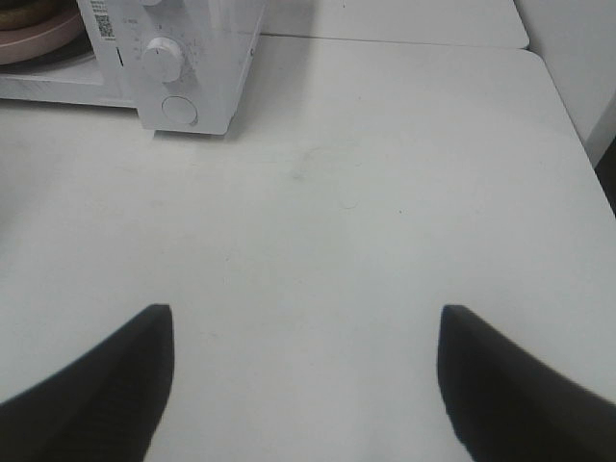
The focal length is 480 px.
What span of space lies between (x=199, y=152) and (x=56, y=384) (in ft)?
1.526

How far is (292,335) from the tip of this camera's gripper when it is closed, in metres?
0.271

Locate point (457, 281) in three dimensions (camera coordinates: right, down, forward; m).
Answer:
(0.131, 0.060, 0.421)

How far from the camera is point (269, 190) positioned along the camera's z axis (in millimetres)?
491

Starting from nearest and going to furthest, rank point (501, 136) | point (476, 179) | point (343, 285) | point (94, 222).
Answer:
1. point (343, 285)
2. point (94, 222)
3. point (476, 179)
4. point (501, 136)

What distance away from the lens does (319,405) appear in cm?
34.6

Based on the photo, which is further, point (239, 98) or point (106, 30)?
point (239, 98)

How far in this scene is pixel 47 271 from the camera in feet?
1.378

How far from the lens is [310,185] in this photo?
0.497m

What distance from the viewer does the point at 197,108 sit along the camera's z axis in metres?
0.499

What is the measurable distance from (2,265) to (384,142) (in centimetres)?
39.5

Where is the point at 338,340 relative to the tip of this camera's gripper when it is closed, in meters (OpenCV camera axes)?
(0.024, 0.070, 0.260)

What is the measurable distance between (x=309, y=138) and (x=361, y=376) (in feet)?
0.926

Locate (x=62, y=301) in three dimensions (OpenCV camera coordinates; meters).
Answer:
(-0.203, 0.074, 0.401)

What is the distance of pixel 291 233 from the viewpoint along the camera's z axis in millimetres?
453

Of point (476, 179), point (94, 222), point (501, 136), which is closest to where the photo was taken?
point (94, 222)

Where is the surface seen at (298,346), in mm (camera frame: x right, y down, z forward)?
(-7, 105, 377)

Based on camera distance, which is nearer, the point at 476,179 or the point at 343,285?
the point at 343,285

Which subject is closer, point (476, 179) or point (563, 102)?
point (476, 179)

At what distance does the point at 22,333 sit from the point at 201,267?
14.5 centimetres

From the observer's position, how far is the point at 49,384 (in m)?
0.078

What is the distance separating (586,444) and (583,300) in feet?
1.313

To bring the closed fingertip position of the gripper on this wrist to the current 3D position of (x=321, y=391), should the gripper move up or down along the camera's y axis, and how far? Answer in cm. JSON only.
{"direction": "down", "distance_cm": 10.0}

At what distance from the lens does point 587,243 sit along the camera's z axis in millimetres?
453

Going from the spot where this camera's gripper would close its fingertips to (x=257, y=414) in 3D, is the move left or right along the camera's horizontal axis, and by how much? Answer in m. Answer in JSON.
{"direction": "left", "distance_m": 0.036}

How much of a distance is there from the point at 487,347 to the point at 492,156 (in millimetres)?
477

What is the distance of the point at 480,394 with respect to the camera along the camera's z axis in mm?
98
